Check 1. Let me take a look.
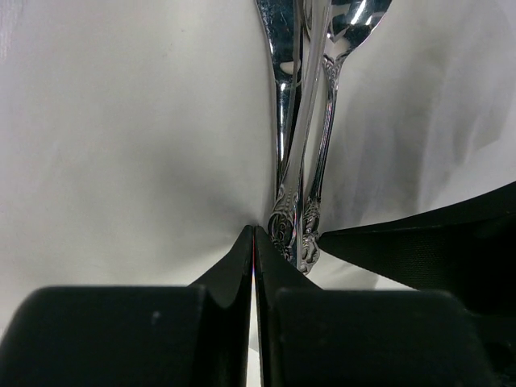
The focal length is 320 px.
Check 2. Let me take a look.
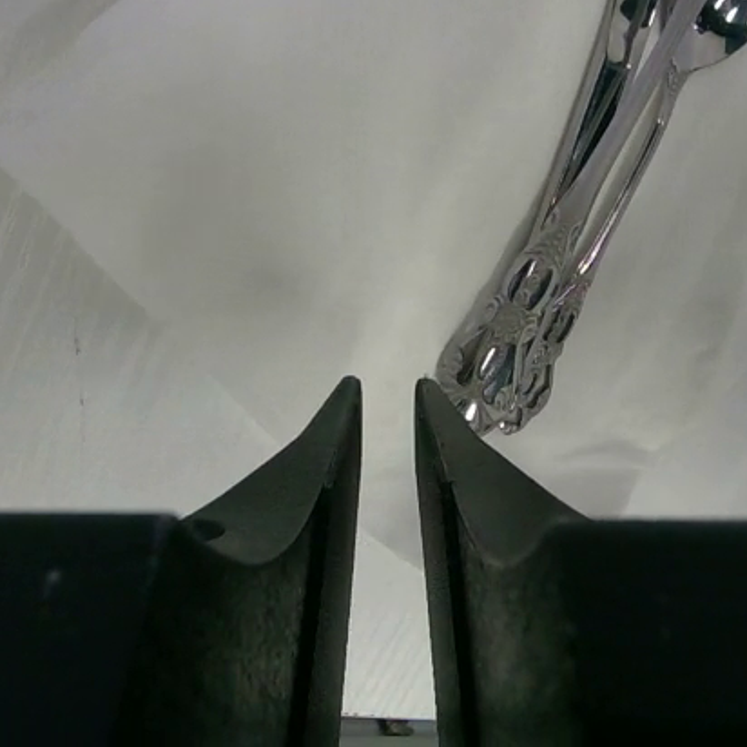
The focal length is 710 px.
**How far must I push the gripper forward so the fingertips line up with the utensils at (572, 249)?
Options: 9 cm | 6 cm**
6 cm

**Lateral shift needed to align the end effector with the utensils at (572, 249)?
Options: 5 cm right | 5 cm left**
5 cm right

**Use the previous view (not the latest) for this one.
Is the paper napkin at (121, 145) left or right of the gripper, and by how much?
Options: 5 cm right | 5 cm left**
5 cm left

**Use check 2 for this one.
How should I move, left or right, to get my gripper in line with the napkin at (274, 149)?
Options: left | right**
left

